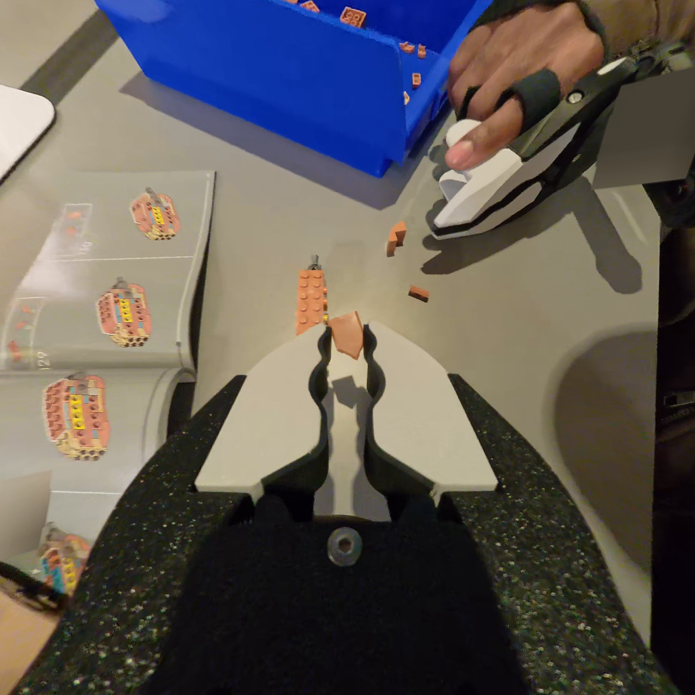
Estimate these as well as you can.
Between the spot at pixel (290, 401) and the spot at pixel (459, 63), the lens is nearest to the spot at pixel (290, 401).
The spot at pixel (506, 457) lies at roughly 6.9 centimetres from the camera.
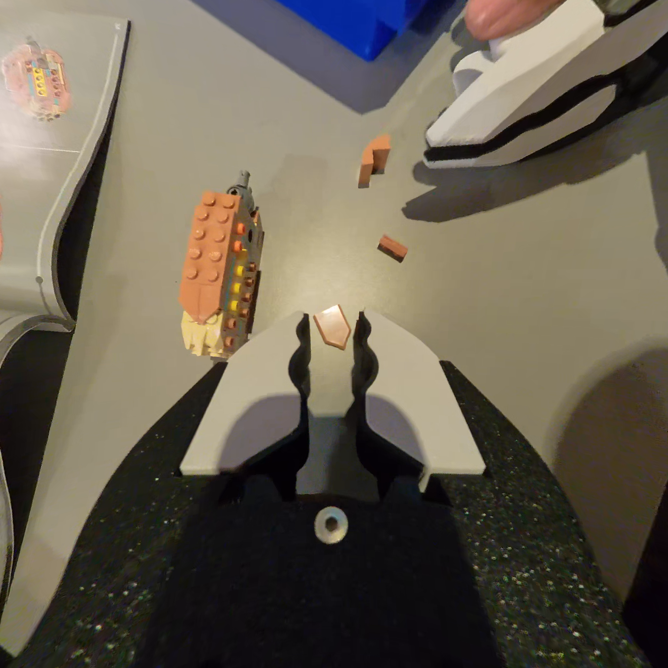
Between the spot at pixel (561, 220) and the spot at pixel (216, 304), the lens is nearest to the spot at pixel (216, 304).
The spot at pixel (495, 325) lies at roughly 15.6 centimetres from the camera.
